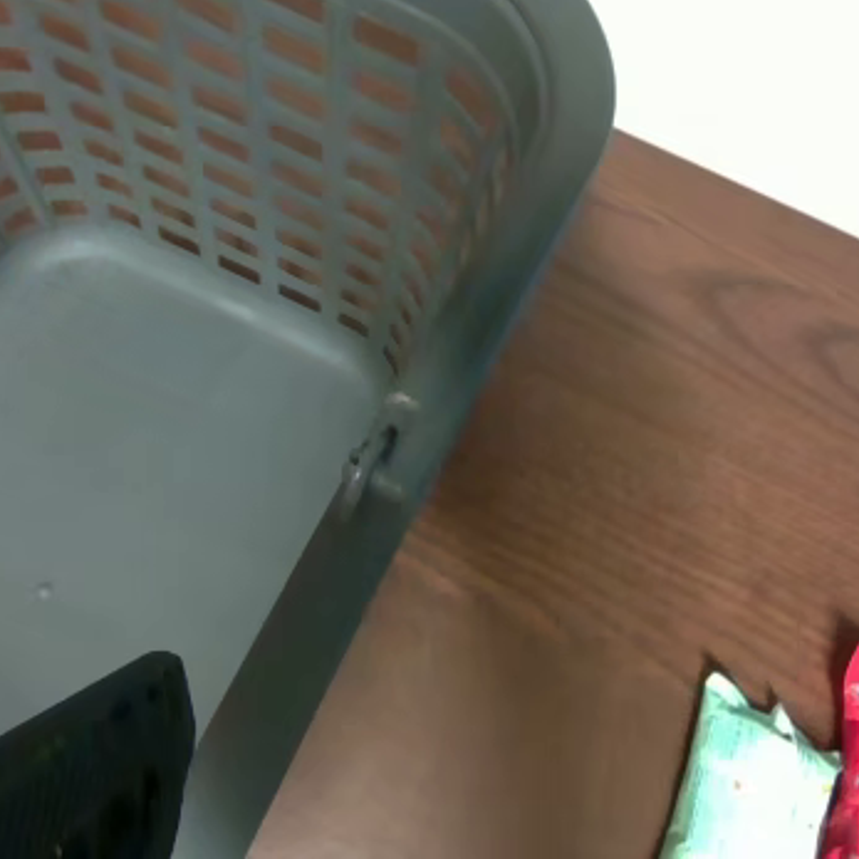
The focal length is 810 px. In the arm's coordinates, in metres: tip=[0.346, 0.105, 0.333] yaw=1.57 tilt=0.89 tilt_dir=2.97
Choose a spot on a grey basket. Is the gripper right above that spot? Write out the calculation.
Grey basket: at (236, 167)
Spot straight below the gripper: (378, 749)
Error right in the picture ≈ -0.089 m
Error up in the picture ≈ 0.242 m
Picture right, in the arm's axes = (cos(yaw), sin(yaw)) = (cos(1.57), sin(1.57)) = (0.001, 1.000)
Picture up, in the arm's axes = (-sin(yaw), cos(yaw)) = (-1.000, 0.001)
Move = error right × picture right + error up × picture up = -0.089 × (0.001, 1.000) + 0.242 × (-1.000, 0.001) = (-0.242, -0.089) m
Target = tip + move = (0.346, 0.105) + (-0.242, -0.089) = (0.104, 0.016) m
Distance to move = √((-0.242)² + (-0.089)²) = 0.258 m
Lined up (within 0.02 m)? 0.258 ≥ 0.02, so no
